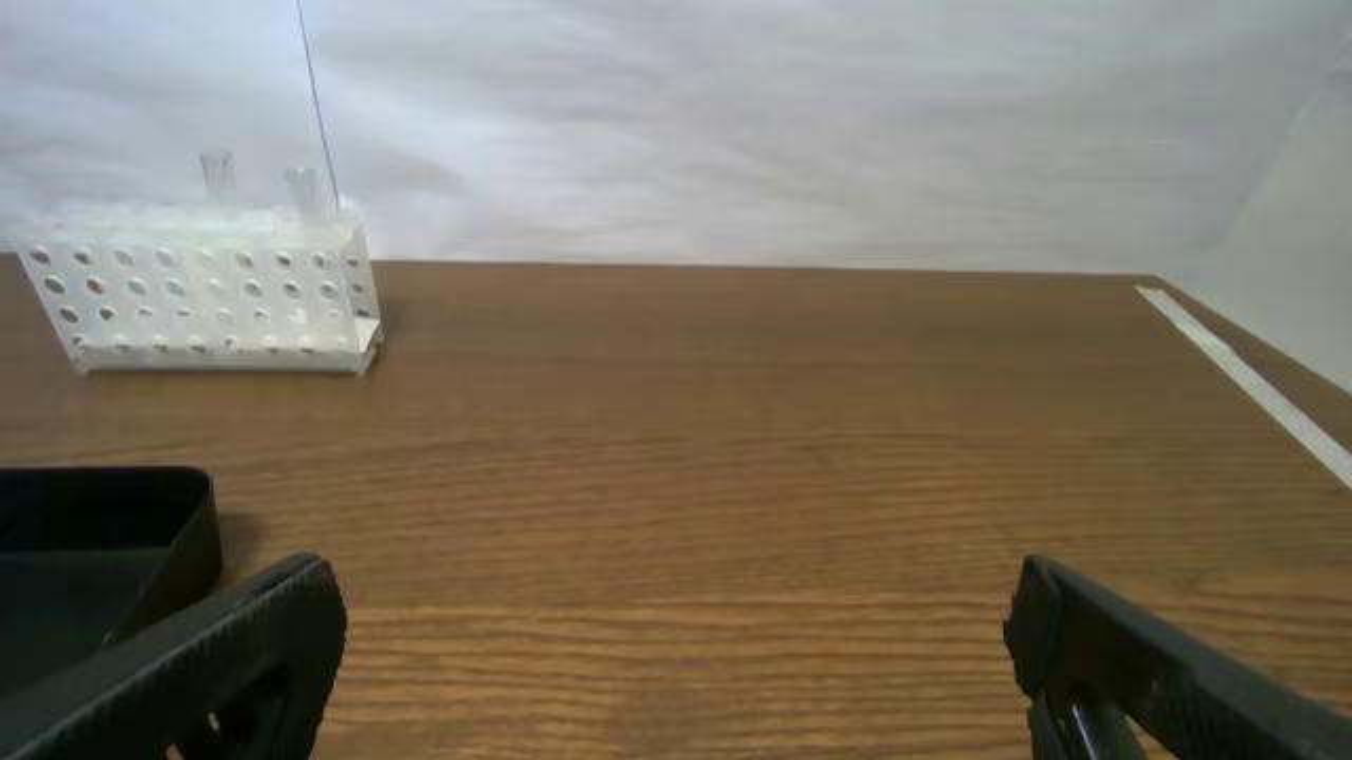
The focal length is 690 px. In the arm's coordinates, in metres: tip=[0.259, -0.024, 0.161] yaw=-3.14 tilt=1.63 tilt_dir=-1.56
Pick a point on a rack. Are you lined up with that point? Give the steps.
Rack: at (201, 294)
Where the gripper would land, going straight down: below the picture
Error right in the picture ≈ -0.302 m
Error up in the picture ≈ 0.292 m
Picture right, in the arm's axes = (cos(yaw), sin(yaw)) = (cos(-3.14), sin(-3.14)) = (-1.000, -0.002)
Picture up, in the arm's axes = (-sin(yaw), cos(yaw)) = (0.002, -1.000)
Move = error right × picture right + error up × picture up = -0.302 × (-1.000, -0.002) + 0.292 × (0.002, -1.000) = (0.303, -0.291) m
Goal = tip + move = (0.259, -0.024) + (0.303, -0.291) = (0.562, -0.315) m
Length of the move = √(0.303² + (-0.291)²) = 0.420 m
Lined up (within 0.02 m)? 0.420 ≥ 0.02, so no
